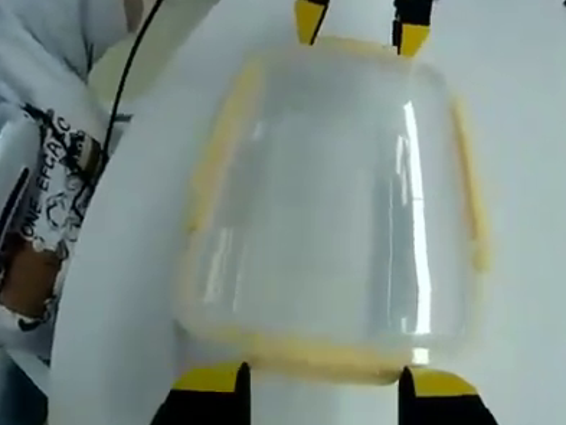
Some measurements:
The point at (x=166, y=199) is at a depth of 234 millimetres.
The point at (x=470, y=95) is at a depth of 276 millimetres.
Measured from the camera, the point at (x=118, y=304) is 196 millimetres away.
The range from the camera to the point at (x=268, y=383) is 165 millimetres.
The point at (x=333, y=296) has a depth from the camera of 188 millimetres.
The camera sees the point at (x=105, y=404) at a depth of 160 millimetres.
